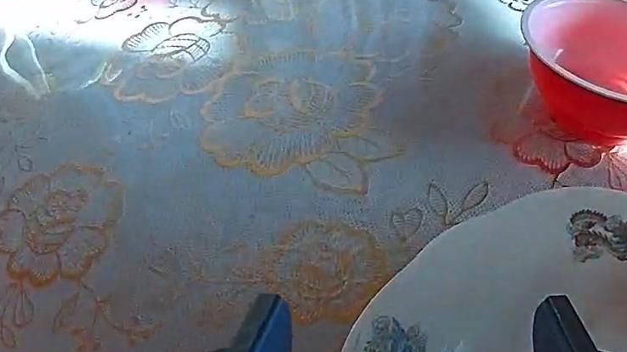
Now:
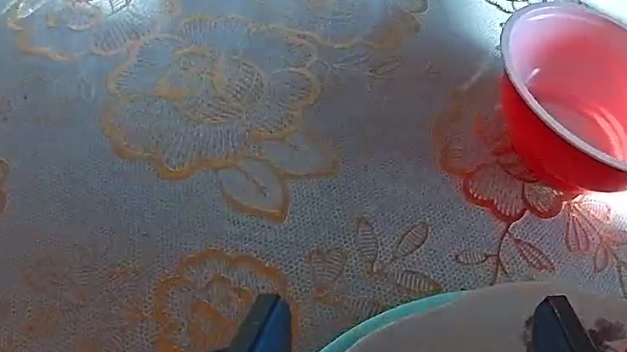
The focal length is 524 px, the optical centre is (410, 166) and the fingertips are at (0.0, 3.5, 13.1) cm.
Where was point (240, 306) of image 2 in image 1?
[335, 261]
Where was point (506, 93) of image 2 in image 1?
[536, 70]
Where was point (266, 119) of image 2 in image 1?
[340, 122]
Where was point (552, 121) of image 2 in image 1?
[574, 77]
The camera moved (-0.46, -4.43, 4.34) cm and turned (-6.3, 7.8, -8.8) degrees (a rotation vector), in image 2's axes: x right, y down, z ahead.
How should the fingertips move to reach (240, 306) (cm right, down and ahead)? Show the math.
Match in image 1: (335, 261)
Lens distortion: large, but it has little effect on this depth
Corrected for the turn = (335, 261) rotated by (6.3, -7.8, 8.8) degrees = (252, 186)
Parallax in y = 186 - 306 = -120 px
Pixels from centre = 186 - 166 = 20 px
Depth = (focal length * move down - pixels from centre * move ahead) / parallax = (524 * (-4.43) - 20 * 4.34) / (-120) = (-2321.32 - 86.8) / (-120) = -2408.12 / (-120) = 20.1 cm
Right of the camera ~ -7.0 cm
Down from the camera ~ 5.7 cm
Offset = (right, down, depth) - fingertips = (-7.0, 5.7, 20.1) - (0.0, 3.5, 13.1) = (-7.0, 2.2, 7.0) cm
Is that point where the fingertips would close? no
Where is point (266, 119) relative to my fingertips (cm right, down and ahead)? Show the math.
Match in image 1: (340, 122)
Lens distortion: small
Corrected for the turn = (340, 122) rotated by (6.3, -7.8, 8.8) degrees = (277, 45)
Parallax in y = 45 - 119 = -74 px
Pixels from centre = 45 - 166 = -121 px
Depth = (focal length * move down - pixels from centre * move ahead) / parallax = (524 * (-4.43) - (-121) * 4.34) / (-74) = (-2321.32 - (-525.14)) / (-74) = -1796.18 / (-74) = 24.3 cm
Right of the camera ~ -6.9 cm
Down from the camera ~ -2.2 cm
Offset = (right, down, depth) - fingertips = (-6.9, -2.2, 24.3) - (0.0, 3.5, 13.1) = (-6.9, -5.7, 11.2) cm
Is that point where the fingertips would close? no
